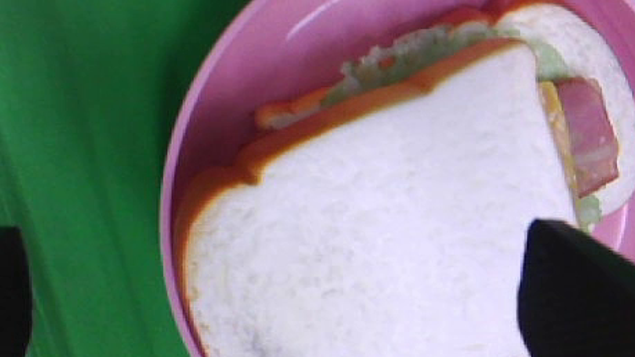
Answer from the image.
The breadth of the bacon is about 1.6cm.
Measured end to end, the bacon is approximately 4.1cm.
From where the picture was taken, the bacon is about 25.0cm away.
